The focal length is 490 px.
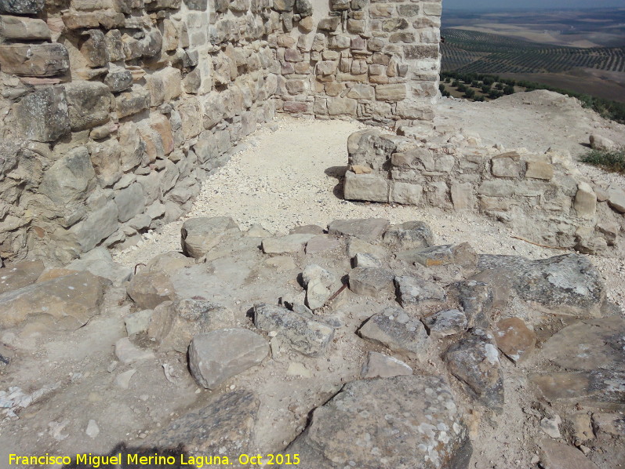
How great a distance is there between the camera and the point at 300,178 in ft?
18.9

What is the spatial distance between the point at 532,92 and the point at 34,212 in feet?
34.0

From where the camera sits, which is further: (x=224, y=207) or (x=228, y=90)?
(x=228, y=90)

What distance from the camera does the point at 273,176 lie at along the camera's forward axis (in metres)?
5.80

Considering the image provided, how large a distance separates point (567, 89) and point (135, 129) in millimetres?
13009

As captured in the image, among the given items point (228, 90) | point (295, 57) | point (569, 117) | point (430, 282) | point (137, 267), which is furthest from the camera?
point (569, 117)

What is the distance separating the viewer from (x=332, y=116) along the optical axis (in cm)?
802

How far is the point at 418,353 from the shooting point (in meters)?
2.54

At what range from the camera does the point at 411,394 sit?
2.24m

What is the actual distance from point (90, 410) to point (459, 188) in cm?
374

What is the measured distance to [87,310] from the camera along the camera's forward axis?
2.84 m

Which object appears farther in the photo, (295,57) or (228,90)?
(295,57)

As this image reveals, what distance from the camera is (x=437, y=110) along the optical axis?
366 inches

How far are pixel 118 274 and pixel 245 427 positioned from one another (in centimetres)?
170

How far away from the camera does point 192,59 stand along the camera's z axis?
16.5ft

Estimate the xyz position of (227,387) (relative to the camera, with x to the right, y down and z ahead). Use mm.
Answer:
(-406, 734, 2336)

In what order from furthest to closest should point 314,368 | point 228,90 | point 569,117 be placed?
point 569,117
point 228,90
point 314,368

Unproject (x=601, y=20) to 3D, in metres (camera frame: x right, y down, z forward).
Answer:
(31.78, -23.53, 53.71)

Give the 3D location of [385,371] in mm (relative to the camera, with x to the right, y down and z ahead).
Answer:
(360, 676, 2410)

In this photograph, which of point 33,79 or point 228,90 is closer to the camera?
point 33,79

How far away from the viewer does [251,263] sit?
3.42 m

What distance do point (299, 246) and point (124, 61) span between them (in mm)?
2100

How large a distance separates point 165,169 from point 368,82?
13.8 ft
